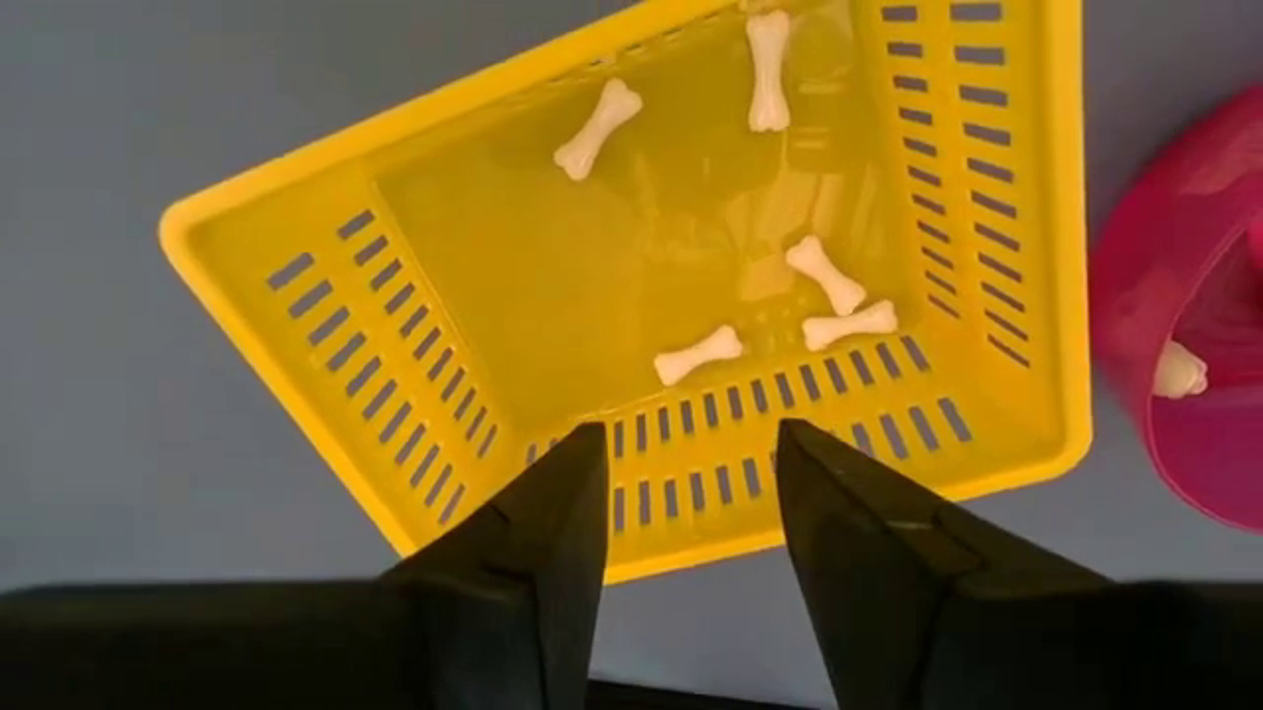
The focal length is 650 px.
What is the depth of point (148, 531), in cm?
22.6
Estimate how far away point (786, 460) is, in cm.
10.1
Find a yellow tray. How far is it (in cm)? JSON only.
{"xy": [395, 395], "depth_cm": 15.8}
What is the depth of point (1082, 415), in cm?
12.6
